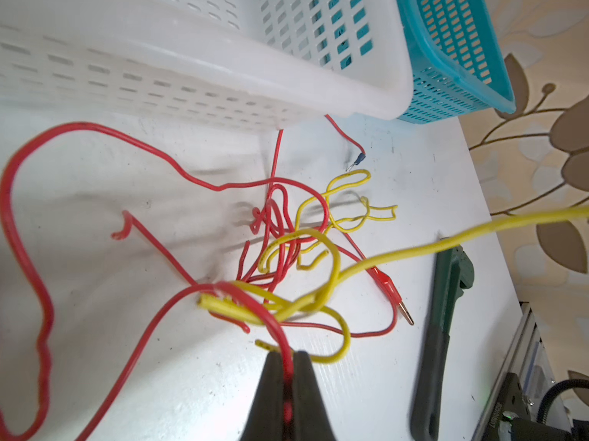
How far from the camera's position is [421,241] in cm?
32.8

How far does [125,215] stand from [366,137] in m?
0.25

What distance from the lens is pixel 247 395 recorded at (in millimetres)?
160

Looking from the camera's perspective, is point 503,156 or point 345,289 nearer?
point 345,289

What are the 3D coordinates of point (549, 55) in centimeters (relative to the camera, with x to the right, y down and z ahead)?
(44.7, -27.2, 46.2)

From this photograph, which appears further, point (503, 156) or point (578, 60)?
point (503, 156)

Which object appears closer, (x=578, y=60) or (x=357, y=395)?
(x=357, y=395)

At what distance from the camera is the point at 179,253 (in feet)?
0.50

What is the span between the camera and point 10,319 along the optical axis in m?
0.11

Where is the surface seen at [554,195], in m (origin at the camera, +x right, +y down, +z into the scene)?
(0.484, -0.044, 0.491)

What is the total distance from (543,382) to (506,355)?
6.22 inches

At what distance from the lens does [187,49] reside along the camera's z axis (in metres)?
0.07

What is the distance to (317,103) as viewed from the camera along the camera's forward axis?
0.10m

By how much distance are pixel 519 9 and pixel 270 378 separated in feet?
2.31

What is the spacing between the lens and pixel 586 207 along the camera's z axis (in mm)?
462

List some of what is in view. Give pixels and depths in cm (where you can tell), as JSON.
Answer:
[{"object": "bench", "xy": [167, 369], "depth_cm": 13.6}, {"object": "red cable", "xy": [267, 315]}]

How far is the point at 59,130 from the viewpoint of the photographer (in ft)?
0.42

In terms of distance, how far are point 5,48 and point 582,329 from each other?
2.644 feet
